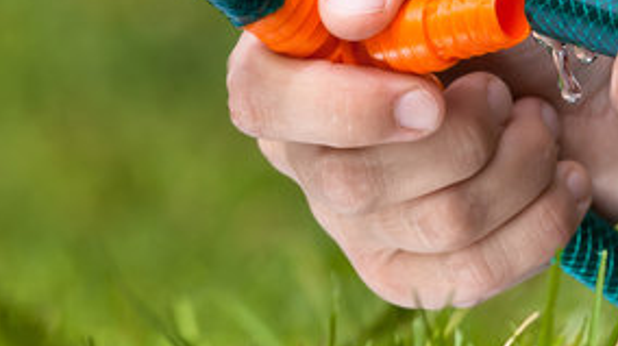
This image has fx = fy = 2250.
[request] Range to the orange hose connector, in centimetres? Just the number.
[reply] 50.4
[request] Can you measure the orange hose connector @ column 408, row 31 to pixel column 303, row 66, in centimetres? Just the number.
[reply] 2.6
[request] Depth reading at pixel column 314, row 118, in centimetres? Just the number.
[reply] 50.8
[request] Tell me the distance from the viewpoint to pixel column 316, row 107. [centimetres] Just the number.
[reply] 50.7
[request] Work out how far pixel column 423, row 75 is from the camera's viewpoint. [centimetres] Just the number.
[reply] 51.7
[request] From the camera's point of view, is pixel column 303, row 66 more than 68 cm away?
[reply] no
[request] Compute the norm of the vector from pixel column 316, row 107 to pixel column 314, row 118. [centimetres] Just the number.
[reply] 0.3
